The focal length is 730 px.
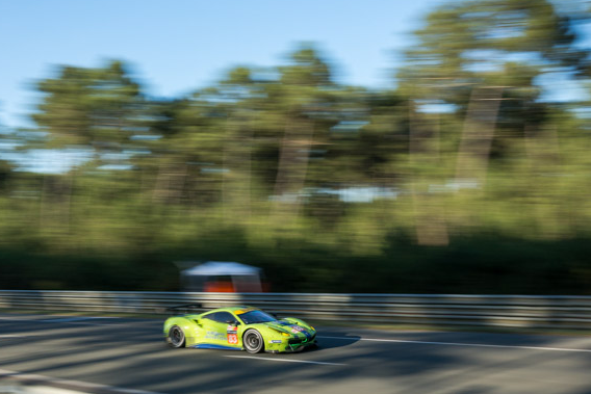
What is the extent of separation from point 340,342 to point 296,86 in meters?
27.9

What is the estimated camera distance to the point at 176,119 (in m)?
51.9

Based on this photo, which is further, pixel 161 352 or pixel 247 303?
pixel 247 303

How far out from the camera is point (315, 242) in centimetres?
2968

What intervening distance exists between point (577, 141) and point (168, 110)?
94.2 feet

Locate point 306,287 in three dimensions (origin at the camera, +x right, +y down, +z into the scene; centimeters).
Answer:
(42, 359, 2891)

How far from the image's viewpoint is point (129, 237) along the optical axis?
129 ft

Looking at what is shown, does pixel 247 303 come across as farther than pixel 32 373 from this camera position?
Yes

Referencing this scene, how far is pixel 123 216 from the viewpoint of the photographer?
41.4 m

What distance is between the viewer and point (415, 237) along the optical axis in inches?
1102

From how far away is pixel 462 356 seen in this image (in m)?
14.5

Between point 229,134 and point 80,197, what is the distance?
11.6 m

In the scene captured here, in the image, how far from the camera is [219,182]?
50.2 meters

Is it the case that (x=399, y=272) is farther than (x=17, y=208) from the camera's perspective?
No

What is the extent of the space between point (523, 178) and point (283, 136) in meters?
17.0

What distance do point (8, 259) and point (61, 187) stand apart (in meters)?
12.0

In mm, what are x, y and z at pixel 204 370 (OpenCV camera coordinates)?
(-1685, 3235, 13263)

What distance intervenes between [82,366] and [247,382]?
152 inches

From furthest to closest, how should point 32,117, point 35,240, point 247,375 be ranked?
point 32,117 → point 35,240 → point 247,375

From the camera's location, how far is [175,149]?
51442 millimetres

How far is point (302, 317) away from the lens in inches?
903

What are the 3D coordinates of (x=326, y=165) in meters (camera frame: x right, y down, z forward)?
(1.83, -1.90, 45.58)

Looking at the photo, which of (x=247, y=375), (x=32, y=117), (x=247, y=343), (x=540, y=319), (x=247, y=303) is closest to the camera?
(x=247, y=375)
